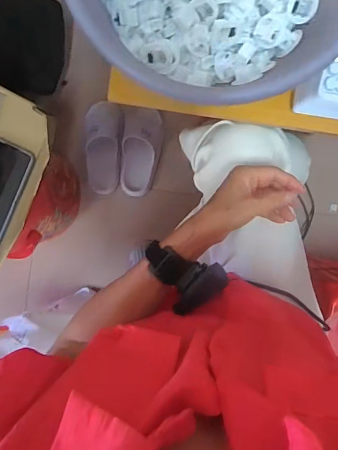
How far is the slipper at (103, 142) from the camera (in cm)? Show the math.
Edges: (103, 101), (103, 194)
True size across the line of sight ~ 23.2 cm
Size in the image = 194 - 101 = 93 px
Focal length ~ 360 px
Depth = focal length * true size / size in the image = 360 * 23.2 / 93 = 89.8 cm
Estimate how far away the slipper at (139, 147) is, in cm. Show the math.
Edges: (145, 108), (137, 197)
True size across the line of sight ~ 22.3 cm
Size in the image = sqrt((145 - 137)**2 + (197 - 108)**2) = 89 px
Depth = focal length * true size / size in the image = 360 * 22.3 / 89 = 90.2 cm
